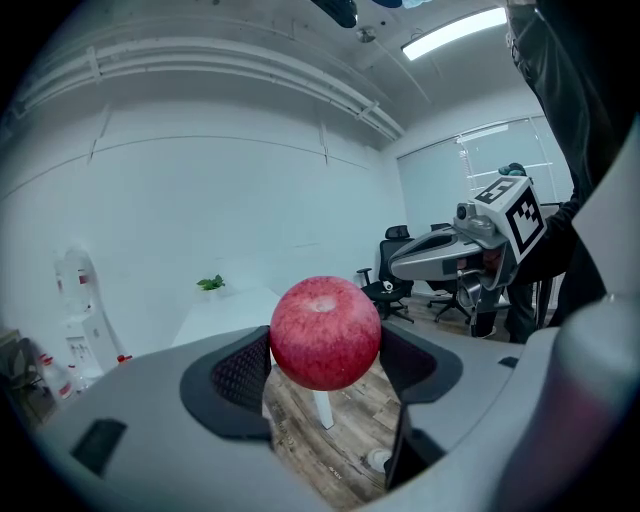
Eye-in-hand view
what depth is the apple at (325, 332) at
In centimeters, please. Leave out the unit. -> 7
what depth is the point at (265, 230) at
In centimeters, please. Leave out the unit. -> 130
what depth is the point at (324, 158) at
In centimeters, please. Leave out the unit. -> 171
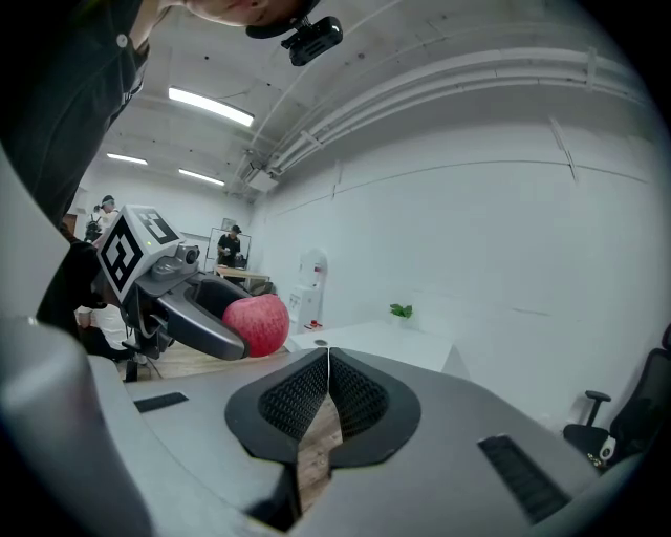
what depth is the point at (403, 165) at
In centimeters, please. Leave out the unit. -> 136
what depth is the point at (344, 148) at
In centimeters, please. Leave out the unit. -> 201
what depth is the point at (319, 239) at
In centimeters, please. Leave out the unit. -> 213
